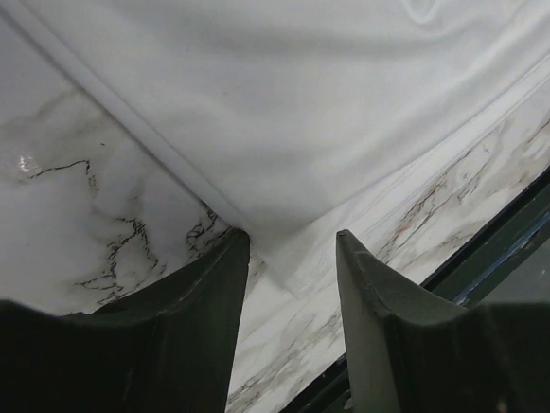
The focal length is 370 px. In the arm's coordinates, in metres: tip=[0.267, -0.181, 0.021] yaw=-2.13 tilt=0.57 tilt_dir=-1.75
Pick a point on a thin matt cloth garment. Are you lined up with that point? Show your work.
Thin matt cloth garment: at (287, 81)
Where the gripper would land: (279, 223)
Gap right in the image ≈ 0.005 m
Gap up in the image ≈ 0.062 m
Image right, in the arm's axes = (cos(yaw), sin(yaw)) = (cos(-2.13), sin(-2.13)) = (-0.531, -0.848)
Image up, in the arm's axes = (-sin(yaw), cos(yaw)) = (0.848, -0.531)
Move = gap right × image right + gap up × image up = 0.005 × (-0.531, -0.848) + 0.062 × (0.848, -0.531) = (0.050, -0.037) m
Goal = tip + move = (0.267, -0.181) + (0.050, -0.037) = (0.317, -0.218) m
Distance to move = √(0.050² + (-0.037)²) = 0.062 m
Lined up (within 0.02 m)? 0.062 ≥ 0.02, so no
